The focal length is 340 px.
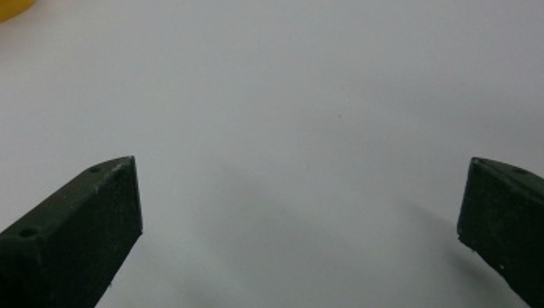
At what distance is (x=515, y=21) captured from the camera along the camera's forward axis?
6.20 inches

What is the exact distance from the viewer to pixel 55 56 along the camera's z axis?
187mm

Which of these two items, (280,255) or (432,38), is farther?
(432,38)

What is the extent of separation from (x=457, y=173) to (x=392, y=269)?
4.4 cm

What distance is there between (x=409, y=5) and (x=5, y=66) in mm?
225

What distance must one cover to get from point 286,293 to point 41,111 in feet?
0.485

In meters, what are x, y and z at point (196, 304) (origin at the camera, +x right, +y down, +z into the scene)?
(-0.024, 0.048, 0.110)

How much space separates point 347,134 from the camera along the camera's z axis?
136 millimetres

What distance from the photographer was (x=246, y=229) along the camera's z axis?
121 mm

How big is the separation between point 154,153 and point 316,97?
74 millimetres

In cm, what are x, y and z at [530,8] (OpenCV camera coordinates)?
(12.4, -7.0, 16.1)

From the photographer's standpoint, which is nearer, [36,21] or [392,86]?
[392,86]

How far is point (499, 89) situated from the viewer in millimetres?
139

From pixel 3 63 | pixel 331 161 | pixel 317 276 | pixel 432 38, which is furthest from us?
pixel 3 63

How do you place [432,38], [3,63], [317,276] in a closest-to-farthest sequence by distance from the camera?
[317,276], [432,38], [3,63]

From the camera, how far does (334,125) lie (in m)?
0.139

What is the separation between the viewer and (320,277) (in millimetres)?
109

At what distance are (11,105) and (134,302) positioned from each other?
0.129 meters

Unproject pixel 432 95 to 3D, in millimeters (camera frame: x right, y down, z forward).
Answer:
(67, -24, 141)

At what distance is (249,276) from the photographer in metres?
0.112

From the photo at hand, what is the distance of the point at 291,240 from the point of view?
117 millimetres

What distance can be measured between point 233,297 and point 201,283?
12mm
